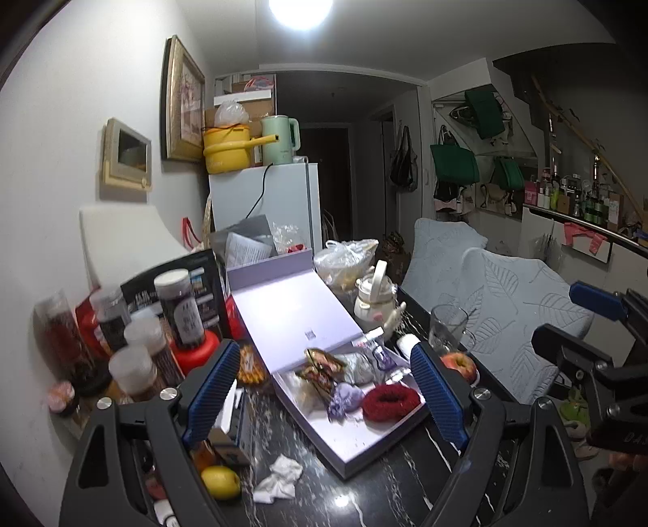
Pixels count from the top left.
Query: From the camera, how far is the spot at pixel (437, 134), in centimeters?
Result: Roughly 176.1 centimeters.
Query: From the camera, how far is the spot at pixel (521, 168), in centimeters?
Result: Roughly 181.7 centimeters.
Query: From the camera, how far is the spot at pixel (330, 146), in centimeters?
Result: Roughly 362.9 centimeters.
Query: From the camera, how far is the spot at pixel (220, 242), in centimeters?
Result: Roughly 71.4 centimeters.
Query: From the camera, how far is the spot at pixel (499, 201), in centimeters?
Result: Roughly 201.9 centimeters.
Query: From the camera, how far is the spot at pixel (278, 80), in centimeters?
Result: Roughly 166.7 centimeters.
